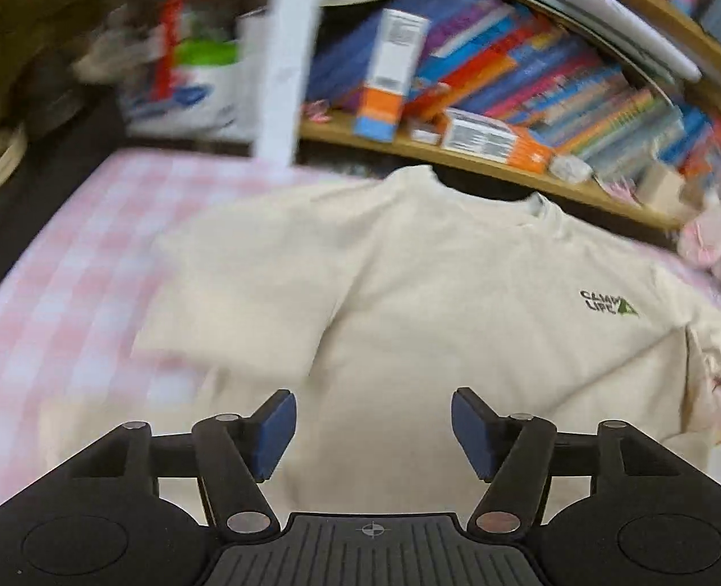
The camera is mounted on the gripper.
Measured from the camera, the spot at pixel (103, 475) is 7.4cm away.
In this image, the depth of the spot at pixel (697, 93) is roughly 51.1cm.
Of the spot at pixel (134, 157) and the spot at pixel (631, 146), the one in front from the camera's view is the spot at pixel (134, 157).
The camera sees the spot at pixel (353, 165) at a depth of 50.0cm.
The spot at pixel (460, 215) appears at a camera distance of 43.0cm.
The image puts the spot at pixel (549, 260) at a depth of 40.6cm.
